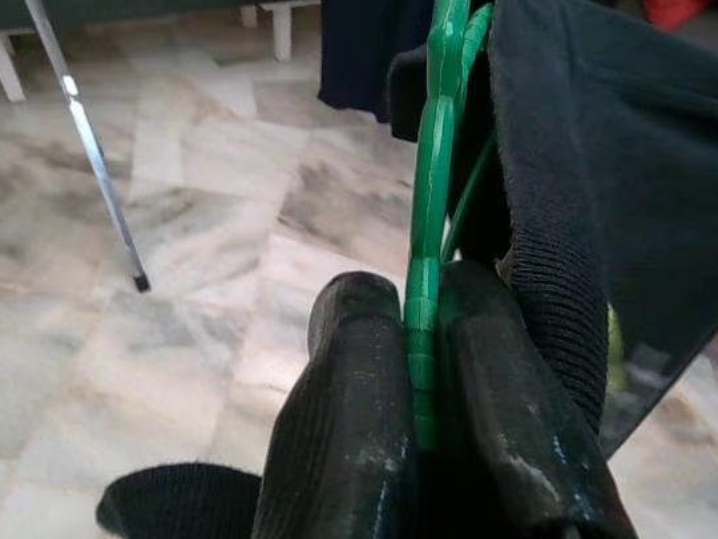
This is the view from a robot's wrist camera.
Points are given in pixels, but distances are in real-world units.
Work out how far the point at column 548, row 193 is from the point at column 228, row 302. Answer in a sentence.
=> In the real scene, the point at column 548, row 193 and the point at column 228, row 302 are separated by 967 millimetres, point to point.
Work out how far the point at column 5, row 523 is from the camera's viewpoint. Answer in a sentence.
=> The z-distance from the camera to the point at column 5, row 523 is 757 millimetres.
Distance from camera to the point at column 459, row 359: does it exceed 110 millimetres?
=> no
What's the difference between how far the point at column 228, row 302 is and how far the point at column 548, row 193 is from the camera? Answer in a sentence.
=> Along the optical axis, the point at column 228, row 302 lies beyond the point at column 548, row 193 by 921 millimetres.
Depth comparison between the point at column 236, row 338 and the point at column 121, row 189: which is farther? Answer in a sentence.
=> Between the point at column 121, row 189 and the point at column 236, row 338, the one that lies farther from the camera is the point at column 121, row 189.
Give me the range from the camera to the point at column 247, row 302. Answer in a sentence.
=> The point at column 247, row 302 is at a depth of 1024 millimetres.
If you stretched a string from the point at column 459, row 359 straight to the point at column 5, row 523, how long would it be? Answer in a sentence.
=> The distance separating the point at column 459, row 359 and the point at column 5, row 523 is roughly 920 millimetres.
